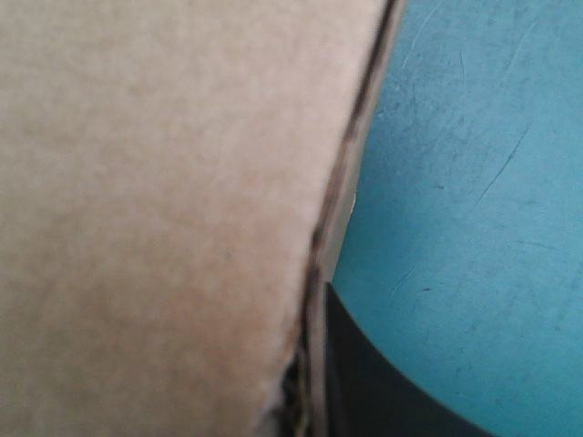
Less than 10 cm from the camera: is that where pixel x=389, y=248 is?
Nope
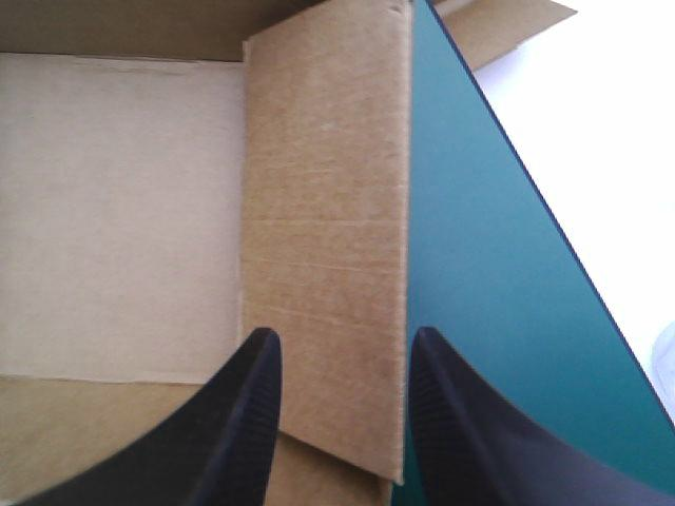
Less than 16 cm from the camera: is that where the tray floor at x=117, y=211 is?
Nope
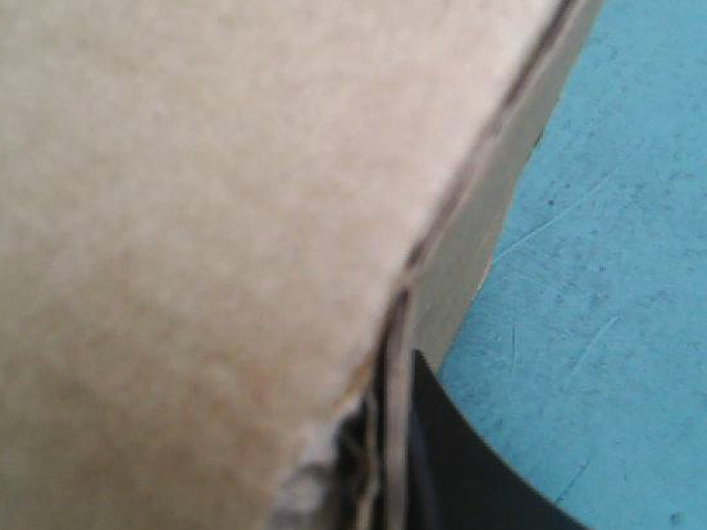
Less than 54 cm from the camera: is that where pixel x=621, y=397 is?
Yep
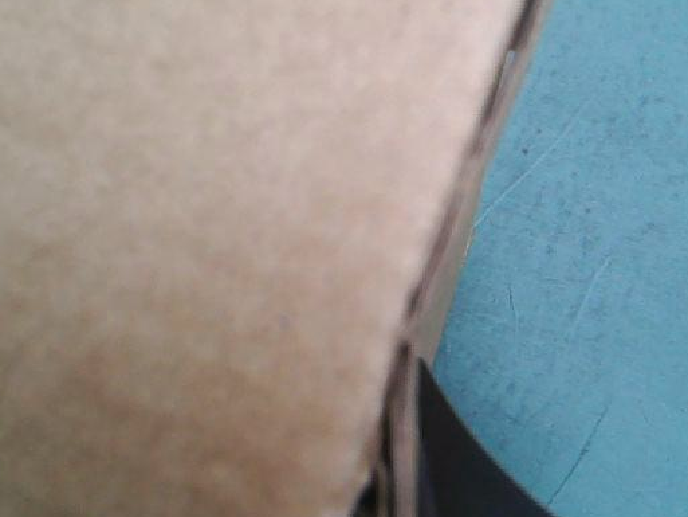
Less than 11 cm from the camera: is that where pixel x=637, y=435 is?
Nope
